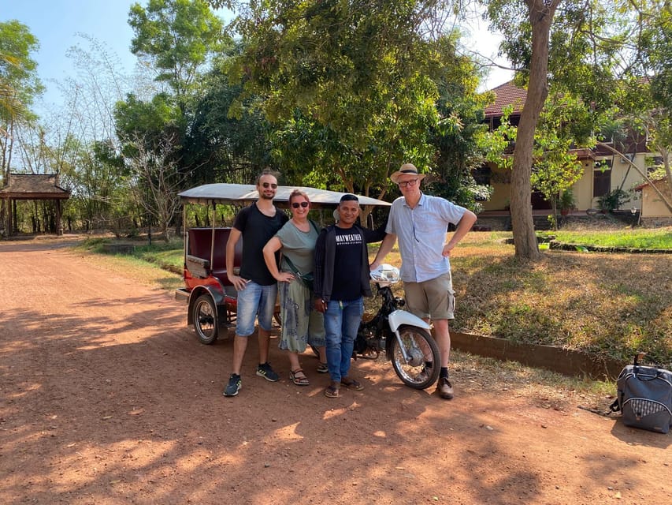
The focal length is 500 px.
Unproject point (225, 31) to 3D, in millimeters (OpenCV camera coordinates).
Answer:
(-1830, -3654, 8219)

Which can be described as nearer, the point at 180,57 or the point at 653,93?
the point at 653,93

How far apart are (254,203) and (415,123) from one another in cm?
678

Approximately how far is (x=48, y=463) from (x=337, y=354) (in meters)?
2.31

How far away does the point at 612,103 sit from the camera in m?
9.74

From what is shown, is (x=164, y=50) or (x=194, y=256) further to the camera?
(x=164, y=50)

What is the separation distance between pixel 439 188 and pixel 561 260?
381 inches

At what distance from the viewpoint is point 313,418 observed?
13.2 feet

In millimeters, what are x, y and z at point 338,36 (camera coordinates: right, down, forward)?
(34, -3105, 7137)

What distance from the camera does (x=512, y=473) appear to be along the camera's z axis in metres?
3.22

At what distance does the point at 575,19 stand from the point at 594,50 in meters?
0.78

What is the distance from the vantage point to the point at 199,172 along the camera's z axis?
23.3 meters

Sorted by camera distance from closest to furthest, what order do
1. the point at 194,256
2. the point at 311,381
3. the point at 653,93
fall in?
the point at 311,381 → the point at 194,256 → the point at 653,93

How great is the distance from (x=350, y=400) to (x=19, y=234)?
32419mm

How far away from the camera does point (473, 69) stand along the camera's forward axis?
976 cm

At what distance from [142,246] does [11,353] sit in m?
14.8

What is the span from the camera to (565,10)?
9508 mm

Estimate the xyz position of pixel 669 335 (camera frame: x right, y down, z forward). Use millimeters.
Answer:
(3491, 871, 5188)

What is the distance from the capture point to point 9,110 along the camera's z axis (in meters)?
17.0

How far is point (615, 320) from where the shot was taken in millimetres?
5656

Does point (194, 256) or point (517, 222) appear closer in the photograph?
point (194, 256)

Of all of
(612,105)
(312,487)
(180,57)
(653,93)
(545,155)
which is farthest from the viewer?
(180,57)

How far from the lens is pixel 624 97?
968cm
